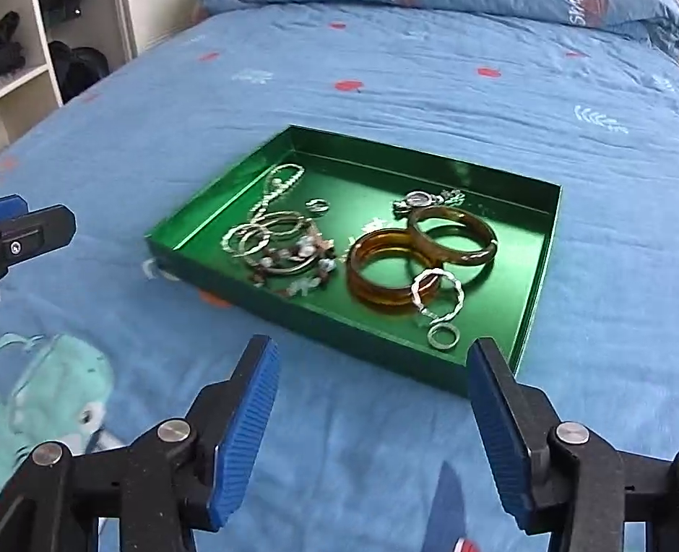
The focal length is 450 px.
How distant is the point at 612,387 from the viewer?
25.1 centimetres

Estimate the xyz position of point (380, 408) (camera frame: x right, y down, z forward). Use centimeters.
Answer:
(2.4, 8.1, 26.4)

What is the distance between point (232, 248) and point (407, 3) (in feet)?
3.454

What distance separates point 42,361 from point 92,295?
0.251ft

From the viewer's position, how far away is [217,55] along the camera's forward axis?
81.9 cm

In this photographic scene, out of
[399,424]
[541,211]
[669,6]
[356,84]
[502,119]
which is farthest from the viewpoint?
[669,6]

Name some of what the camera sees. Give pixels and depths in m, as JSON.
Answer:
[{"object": "green tray", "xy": [188, 236], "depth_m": 0.387}, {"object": "blue bedspread", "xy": [652, 243], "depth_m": 0.346}]

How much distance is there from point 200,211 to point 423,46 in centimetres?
63.3

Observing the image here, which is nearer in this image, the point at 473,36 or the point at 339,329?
the point at 339,329

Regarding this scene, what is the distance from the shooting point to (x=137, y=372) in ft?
0.973

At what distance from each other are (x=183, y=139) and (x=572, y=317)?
0.498m

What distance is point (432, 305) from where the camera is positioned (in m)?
0.320

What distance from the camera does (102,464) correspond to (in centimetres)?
7.4

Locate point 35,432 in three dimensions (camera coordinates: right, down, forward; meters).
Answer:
(-0.227, 0.122, 0.261)

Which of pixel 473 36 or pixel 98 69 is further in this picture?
pixel 98 69

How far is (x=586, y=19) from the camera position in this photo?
3.096 ft

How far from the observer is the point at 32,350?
0.311m

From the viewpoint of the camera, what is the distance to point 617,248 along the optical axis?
34.6cm
